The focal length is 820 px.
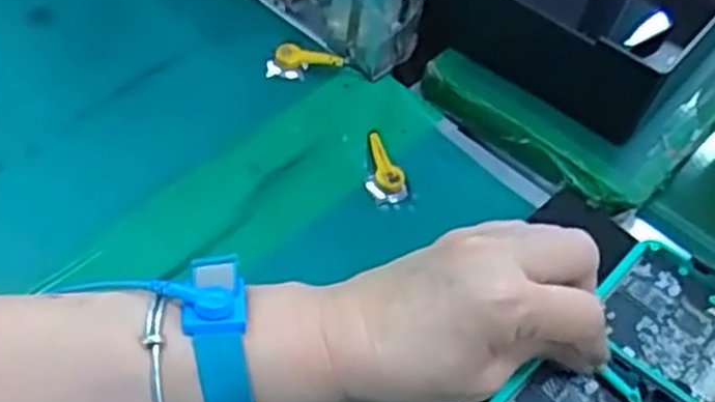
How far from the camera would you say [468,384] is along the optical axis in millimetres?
340

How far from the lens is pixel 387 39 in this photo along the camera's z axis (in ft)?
1.601

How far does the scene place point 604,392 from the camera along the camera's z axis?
1.269 ft

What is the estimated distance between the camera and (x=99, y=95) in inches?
18.42

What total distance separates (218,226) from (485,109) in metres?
0.170

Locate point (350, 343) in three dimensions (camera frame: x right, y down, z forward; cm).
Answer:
(-0.3, 6.0, 34.1)

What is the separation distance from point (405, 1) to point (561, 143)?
0.122 metres

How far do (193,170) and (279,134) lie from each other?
0.182ft

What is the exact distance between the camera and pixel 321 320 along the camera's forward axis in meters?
0.348

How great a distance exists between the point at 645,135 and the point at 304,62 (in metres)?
0.205

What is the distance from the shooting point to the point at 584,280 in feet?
1.165

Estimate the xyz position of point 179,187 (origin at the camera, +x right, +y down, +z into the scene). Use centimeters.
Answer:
(-9.9, -0.8, 44.6)

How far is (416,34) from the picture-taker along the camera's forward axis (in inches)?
20.36

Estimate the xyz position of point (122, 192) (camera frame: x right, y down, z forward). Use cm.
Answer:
(-12.9, -0.5, 43.9)

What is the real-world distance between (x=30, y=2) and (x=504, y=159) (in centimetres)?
31.7

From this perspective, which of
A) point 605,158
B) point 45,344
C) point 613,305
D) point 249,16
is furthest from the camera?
point 249,16

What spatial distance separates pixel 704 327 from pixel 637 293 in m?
0.034

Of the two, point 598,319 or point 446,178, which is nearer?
point 598,319

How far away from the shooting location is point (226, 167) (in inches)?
18.03

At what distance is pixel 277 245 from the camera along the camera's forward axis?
44.2cm

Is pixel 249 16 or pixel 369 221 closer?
pixel 369 221

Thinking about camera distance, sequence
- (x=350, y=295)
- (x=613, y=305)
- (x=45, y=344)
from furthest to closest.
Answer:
(x=613, y=305) → (x=350, y=295) → (x=45, y=344)

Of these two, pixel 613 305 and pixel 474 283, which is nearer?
pixel 474 283
